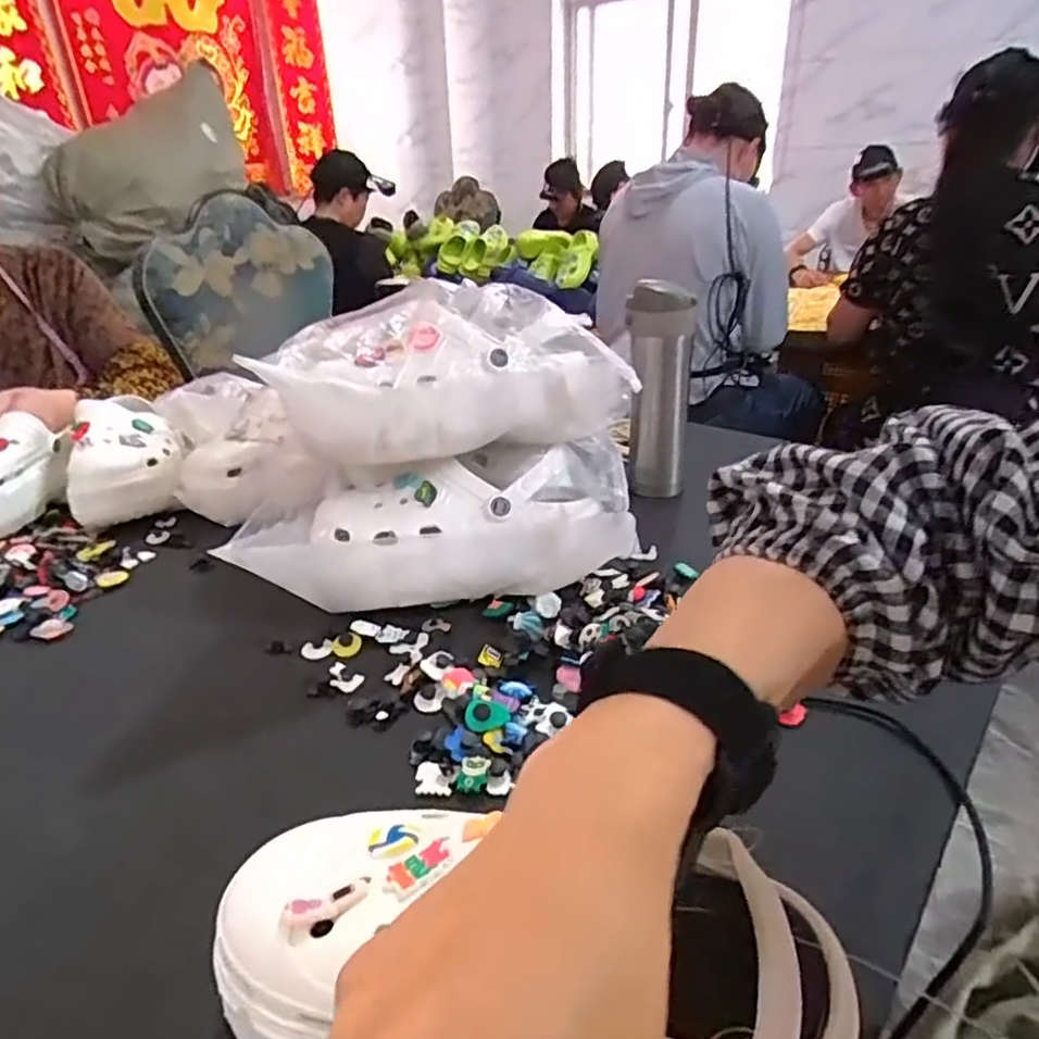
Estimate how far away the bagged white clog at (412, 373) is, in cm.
60.4
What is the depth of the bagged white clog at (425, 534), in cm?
62.3
